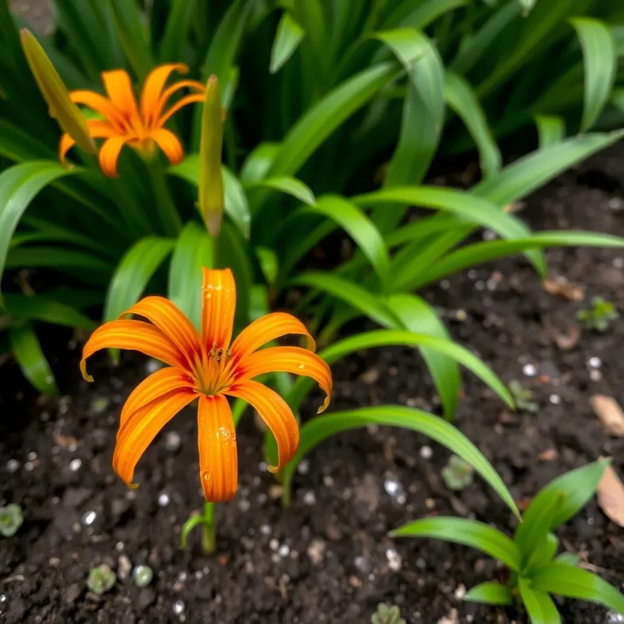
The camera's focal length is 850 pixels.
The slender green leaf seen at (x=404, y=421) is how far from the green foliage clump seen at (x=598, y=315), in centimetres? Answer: approximately 22.6 centimetres
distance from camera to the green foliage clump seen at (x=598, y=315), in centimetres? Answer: approximately 57.0 centimetres
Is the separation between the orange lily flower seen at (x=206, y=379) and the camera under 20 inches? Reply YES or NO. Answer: YES
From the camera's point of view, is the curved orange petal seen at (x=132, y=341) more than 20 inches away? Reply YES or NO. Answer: NO
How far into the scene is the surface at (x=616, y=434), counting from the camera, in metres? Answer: approximately 0.510 metres
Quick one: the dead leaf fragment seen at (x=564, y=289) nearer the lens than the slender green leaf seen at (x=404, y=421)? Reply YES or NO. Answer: NO
